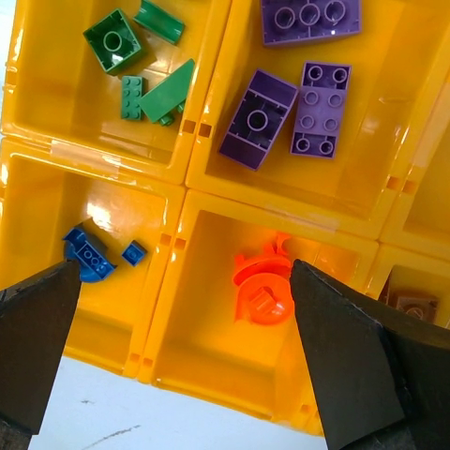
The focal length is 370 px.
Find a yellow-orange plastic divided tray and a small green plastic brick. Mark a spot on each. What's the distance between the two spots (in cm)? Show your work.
Yellow-orange plastic divided tray: at (394, 211), depth ≈ 21.0 cm
Small green plastic brick: at (131, 83), depth ≈ 27.1 cm
Offset in the image plane ≈ 18.8 cm
Depth offset = 27.1 − 21.0 = 6.1 cm
Straight-line distance = √(offset in the image plane² + depth offset²) = √(18.8² + 6.1²) = 19.8 cm
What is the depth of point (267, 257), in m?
0.280
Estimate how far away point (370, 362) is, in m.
0.080
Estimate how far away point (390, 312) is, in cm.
9.1
